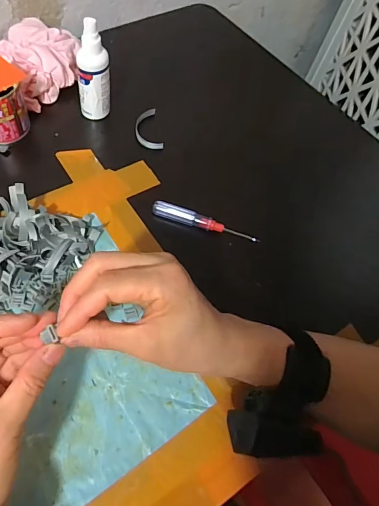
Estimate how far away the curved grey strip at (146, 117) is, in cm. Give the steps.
Opposite edges: (148, 109), (157, 151)
Actual span across the line of sight ≈ 5.8 cm
Apparent span = √((157 − 148)² + (151 − 109)²) = 43 px
Focal length ≈ 380 px
Depth = focal length × actual span / apparent span = 380 × 5.8 / 43 = 51.3 cm
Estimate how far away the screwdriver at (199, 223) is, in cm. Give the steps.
Opposite edges: (151, 207), (258, 239)
Actual span across the line of sight ≈ 12.6 cm
Apparent span = √((258 − 151)² + (239 − 207)²) = 112 px
Depth = focal length × actual span / apparent span = 380 × 12.6 / 112 = 42.8 cm
